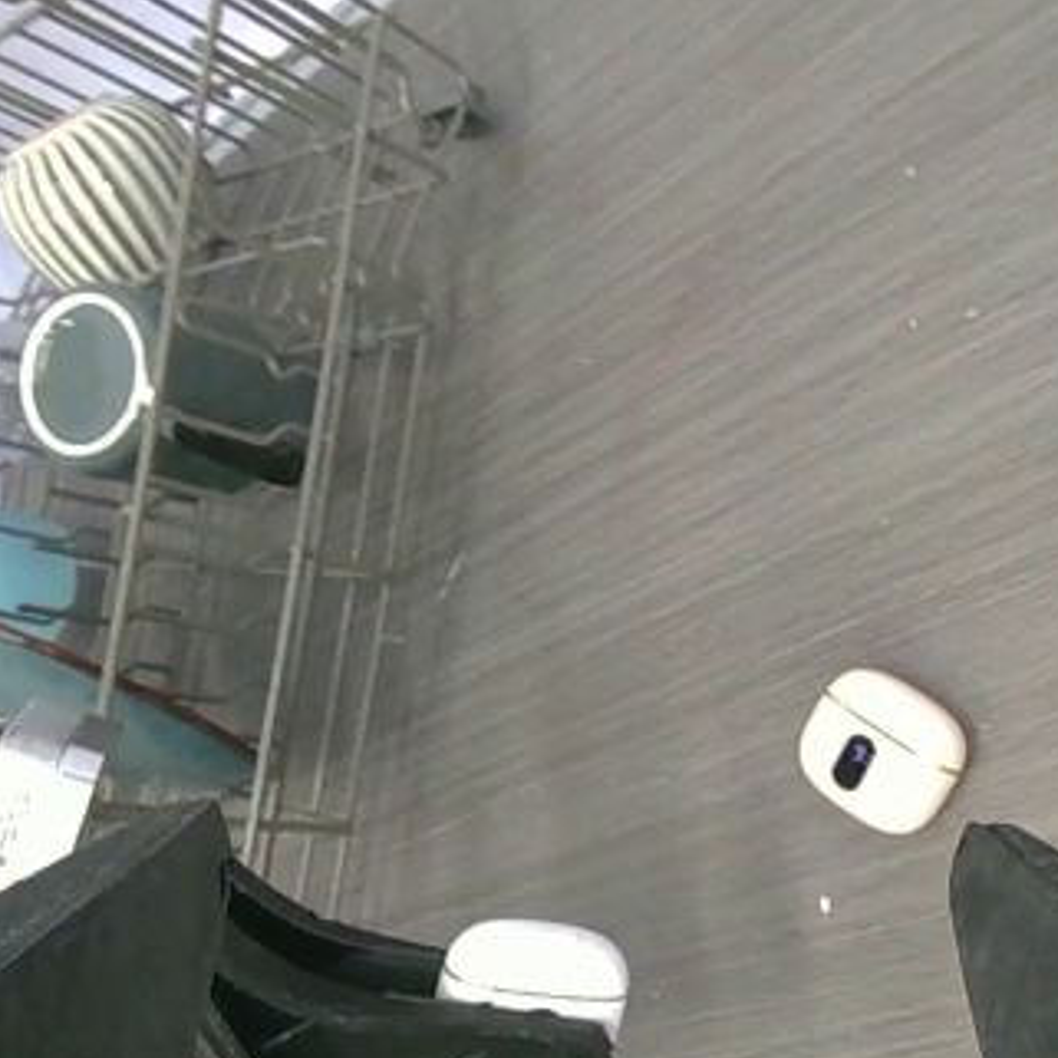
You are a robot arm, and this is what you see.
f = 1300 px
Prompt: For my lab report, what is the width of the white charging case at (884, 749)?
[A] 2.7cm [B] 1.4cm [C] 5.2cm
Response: [C] 5.2cm

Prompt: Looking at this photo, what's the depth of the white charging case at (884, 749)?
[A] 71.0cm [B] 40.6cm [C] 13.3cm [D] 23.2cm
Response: [B] 40.6cm

